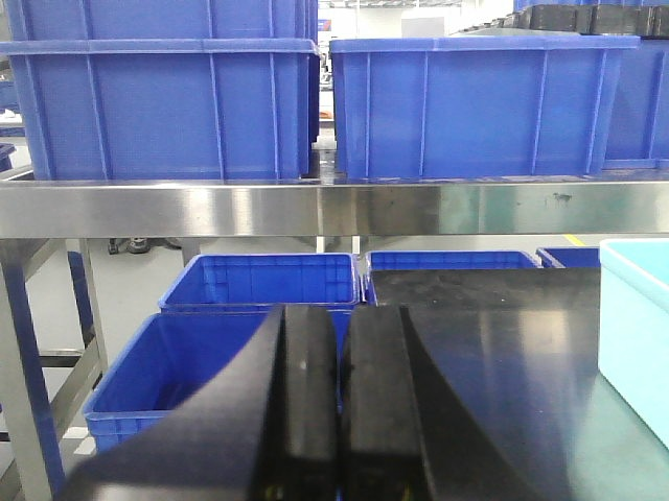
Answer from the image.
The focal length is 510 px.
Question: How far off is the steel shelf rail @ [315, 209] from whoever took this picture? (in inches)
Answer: It's about 22.5 inches away.

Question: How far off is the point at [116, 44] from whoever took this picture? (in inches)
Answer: It's about 22.2 inches away.

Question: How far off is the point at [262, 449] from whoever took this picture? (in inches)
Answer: It's about 2.6 inches away.

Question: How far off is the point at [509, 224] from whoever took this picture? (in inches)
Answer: It's about 22.7 inches away.

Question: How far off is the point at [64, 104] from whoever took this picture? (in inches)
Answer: It's about 23.4 inches away.

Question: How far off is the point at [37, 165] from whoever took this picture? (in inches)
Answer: It's about 24.4 inches away.

